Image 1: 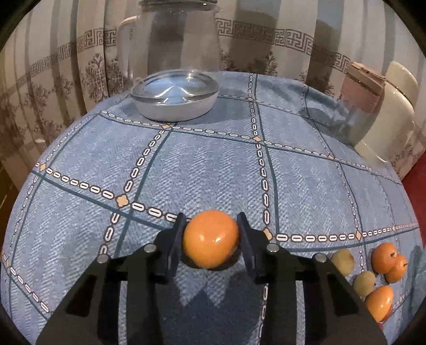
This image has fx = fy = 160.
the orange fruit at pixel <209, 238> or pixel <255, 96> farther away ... pixel <255, 96>
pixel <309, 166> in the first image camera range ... 18.4 cm
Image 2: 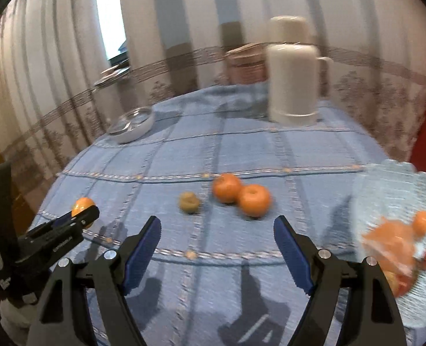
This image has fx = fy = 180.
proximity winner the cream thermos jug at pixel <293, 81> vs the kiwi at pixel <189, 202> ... the kiwi
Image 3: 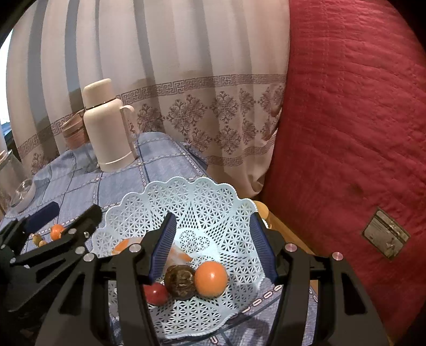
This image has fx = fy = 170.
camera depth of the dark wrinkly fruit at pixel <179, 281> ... 14.8 cm
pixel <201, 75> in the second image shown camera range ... 48.3 cm
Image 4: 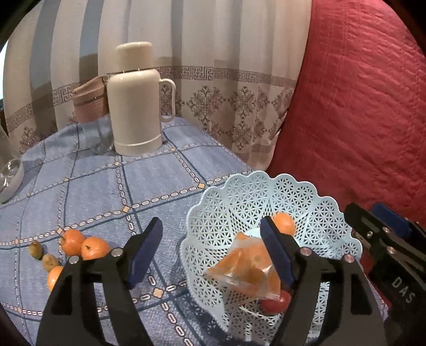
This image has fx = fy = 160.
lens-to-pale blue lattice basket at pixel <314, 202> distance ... 20.6 cm
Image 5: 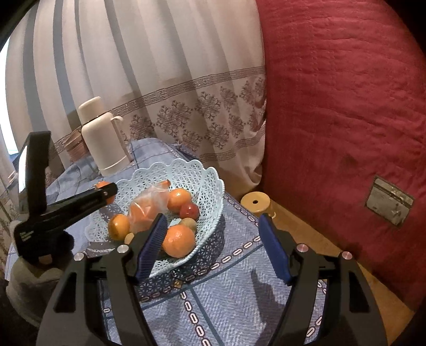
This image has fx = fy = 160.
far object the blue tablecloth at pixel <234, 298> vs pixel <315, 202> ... pixel <315, 202>
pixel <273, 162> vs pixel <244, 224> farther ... pixel <273, 162>
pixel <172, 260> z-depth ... 17.8 cm
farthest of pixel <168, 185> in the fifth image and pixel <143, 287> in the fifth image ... pixel <168, 185> in the fifth image
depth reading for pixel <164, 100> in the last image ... 59.9 cm
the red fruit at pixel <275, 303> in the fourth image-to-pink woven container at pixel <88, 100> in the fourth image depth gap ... 13.2 cm
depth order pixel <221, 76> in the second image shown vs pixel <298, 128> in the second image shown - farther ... pixel <221, 76> in the second image shown
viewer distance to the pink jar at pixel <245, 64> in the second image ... 32.2 cm
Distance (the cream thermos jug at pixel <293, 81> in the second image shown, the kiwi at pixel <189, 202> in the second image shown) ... 30.4 cm
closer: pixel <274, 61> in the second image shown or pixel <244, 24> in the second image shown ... pixel <274, 61> in the second image shown
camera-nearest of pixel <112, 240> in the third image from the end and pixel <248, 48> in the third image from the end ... pixel <112, 240> in the third image from the end
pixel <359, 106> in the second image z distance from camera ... 50.4 cm
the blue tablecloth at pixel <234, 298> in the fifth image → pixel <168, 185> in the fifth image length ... 16.7 cm
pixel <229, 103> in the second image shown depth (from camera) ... 48.7 cm
